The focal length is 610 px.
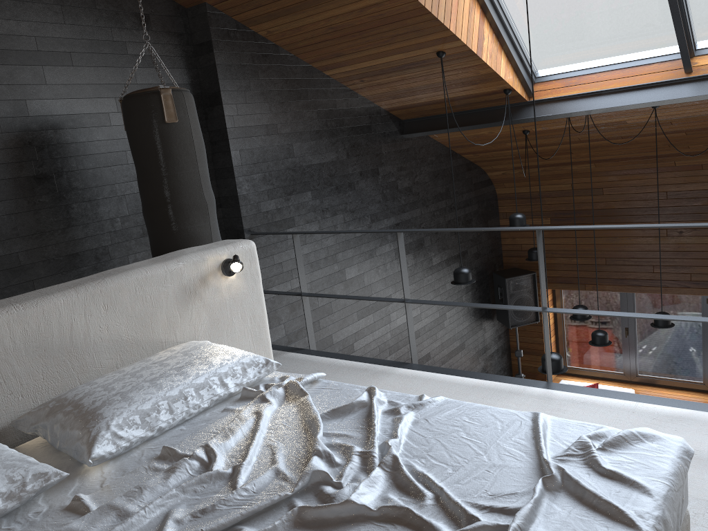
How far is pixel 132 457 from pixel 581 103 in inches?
190

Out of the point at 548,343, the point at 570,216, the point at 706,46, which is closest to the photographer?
the point at 548,343

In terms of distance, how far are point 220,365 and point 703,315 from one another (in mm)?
7222

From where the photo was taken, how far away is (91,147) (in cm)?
395

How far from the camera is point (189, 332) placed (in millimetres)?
2735

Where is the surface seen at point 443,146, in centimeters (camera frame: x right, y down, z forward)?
(105, -138, 721)

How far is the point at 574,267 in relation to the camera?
8007mm

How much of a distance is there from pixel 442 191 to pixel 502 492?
592cm

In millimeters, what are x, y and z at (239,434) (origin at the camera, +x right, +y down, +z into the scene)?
(-369, 549, 1976)

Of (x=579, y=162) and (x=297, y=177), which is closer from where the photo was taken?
(x=297, y=177)

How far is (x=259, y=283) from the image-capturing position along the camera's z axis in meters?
3.06

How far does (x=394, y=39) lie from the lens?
15.5 feet

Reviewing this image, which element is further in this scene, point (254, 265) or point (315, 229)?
point (315, 229)

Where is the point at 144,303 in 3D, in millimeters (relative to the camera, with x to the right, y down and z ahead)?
(-872, 165, 2557)

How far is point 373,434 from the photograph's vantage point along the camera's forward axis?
5.97 feet

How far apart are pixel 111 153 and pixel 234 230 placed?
1.11 m

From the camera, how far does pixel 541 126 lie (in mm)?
6273

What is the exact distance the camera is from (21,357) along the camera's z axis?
216 cm

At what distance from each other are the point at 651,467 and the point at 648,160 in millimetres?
6224

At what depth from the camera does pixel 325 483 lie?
1.63 m

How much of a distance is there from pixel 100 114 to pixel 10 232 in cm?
97

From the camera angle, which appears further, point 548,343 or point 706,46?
point 706,46

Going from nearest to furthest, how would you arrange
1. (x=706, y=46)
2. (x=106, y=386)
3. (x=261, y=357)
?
(x=106, y=386) < (x=261, y=357) < (x=706, y=46)
